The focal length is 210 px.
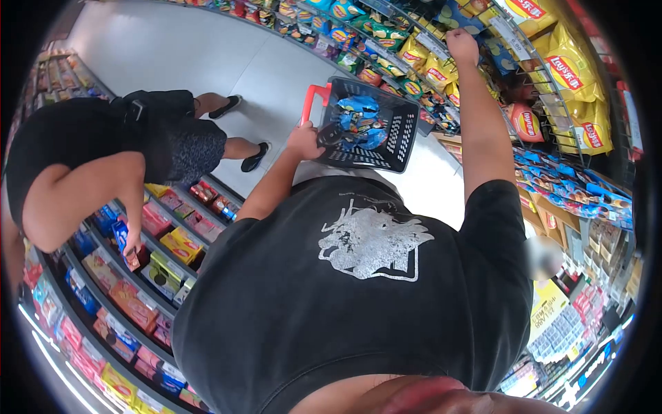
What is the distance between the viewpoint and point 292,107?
50.87 inches

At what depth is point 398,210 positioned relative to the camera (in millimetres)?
428

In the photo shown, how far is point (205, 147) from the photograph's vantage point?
770mm

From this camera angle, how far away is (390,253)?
0.810 feet

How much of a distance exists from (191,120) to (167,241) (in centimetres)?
64.9

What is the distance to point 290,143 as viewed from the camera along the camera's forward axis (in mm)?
599

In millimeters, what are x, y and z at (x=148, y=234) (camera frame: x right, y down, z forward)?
(-877, 143, 782)

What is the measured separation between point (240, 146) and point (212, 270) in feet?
3.586

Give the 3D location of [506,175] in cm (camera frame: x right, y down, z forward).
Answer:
(28.0, -4.6, 23.3)

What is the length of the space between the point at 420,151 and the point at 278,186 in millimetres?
1580

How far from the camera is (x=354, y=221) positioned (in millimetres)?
305

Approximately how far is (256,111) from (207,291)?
141.6cm

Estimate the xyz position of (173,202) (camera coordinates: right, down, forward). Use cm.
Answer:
(-100.2, -2.2, 115.2)

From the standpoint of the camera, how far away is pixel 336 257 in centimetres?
24.1

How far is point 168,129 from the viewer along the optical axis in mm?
535

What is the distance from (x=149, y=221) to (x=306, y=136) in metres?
0.956

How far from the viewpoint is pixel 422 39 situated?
0.394m

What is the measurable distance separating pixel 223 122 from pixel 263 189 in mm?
1313
